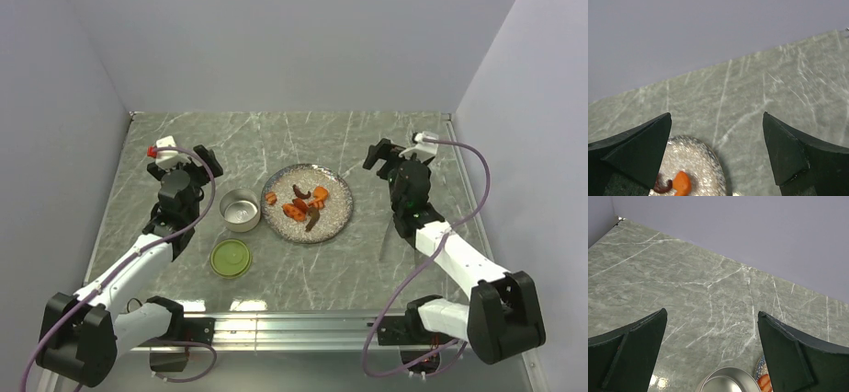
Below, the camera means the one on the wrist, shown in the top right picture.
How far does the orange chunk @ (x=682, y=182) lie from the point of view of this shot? That's 32.1 centimetres.
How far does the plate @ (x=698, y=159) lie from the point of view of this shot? That's 36.3 centimetres.
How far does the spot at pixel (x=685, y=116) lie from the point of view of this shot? That's 46.1 centimetres.
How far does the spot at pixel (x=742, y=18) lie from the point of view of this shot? That's 44.3 centimetres.
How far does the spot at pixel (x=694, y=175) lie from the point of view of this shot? That's 34.5 centimetres.
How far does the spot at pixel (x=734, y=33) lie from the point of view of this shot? That's 47.6 centimetres.
